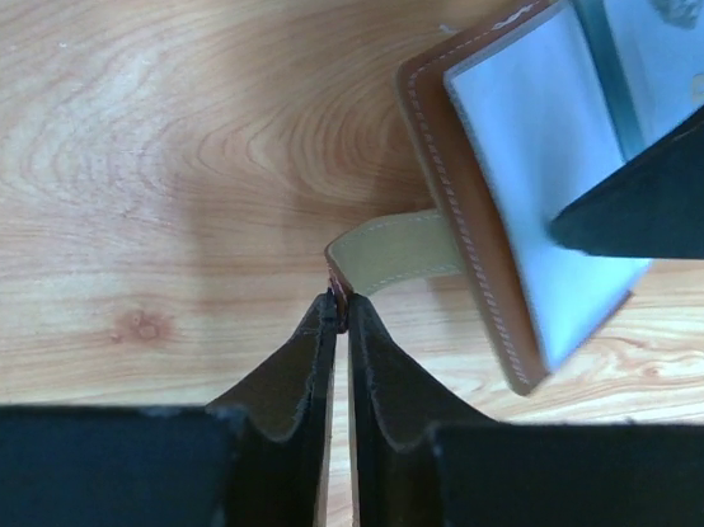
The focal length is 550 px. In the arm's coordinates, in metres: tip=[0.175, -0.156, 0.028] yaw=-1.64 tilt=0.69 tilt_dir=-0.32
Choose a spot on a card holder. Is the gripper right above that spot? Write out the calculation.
Card holder: pixel (446, 239)
Spot straight below the gripper: (326, 280)
Gap right in the image ≈ 0.032 m
Gap up in the image ≈ 0.016 m
Image right, in the arm's axes = (cos(yaw), sin(yaw)) = (cos(-1.64), sin(-1.64)) = (-0.069, -0.998)
Image up, in the arm's axes = (-sin(yaw), cos(yaw)) = (0.998, -0.069)
Move = gap right · image right + gap up · image up = 0.032 · (-0.069, -0.998) + 0.016 · (0.998, -0.069) = (0.014, -0.033) m
New position = tip + move = (0.175, -0.156) + (0.014, -0.033) = (0.189, -0.189) m
Length of the move = √(0.014² + (-0.033)²) = 0.036 m
Lined up (within 0.02 m)? 0.036 ≥ 0.02, so no
